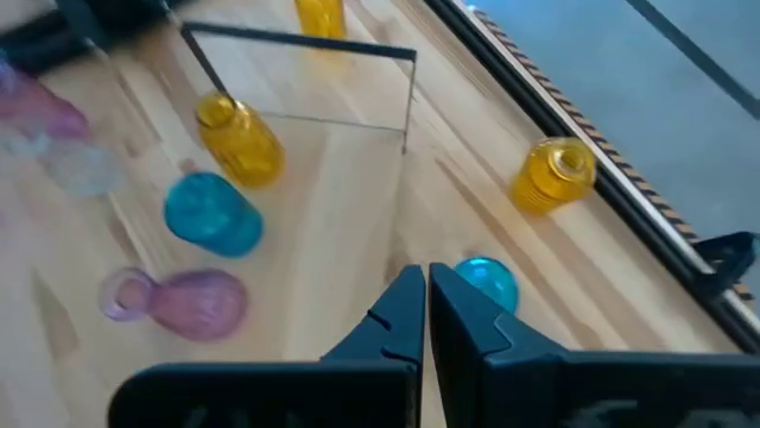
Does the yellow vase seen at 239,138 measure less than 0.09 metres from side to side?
Yes.
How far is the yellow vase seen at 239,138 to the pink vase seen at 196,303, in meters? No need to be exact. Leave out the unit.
0.15
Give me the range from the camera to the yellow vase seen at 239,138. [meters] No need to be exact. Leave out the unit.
0.35
